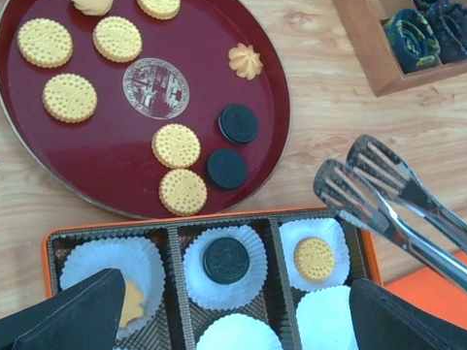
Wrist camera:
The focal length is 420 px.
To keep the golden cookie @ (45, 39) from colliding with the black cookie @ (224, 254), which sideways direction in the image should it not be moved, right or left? Right.
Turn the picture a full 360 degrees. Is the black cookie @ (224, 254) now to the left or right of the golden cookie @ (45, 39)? Right.
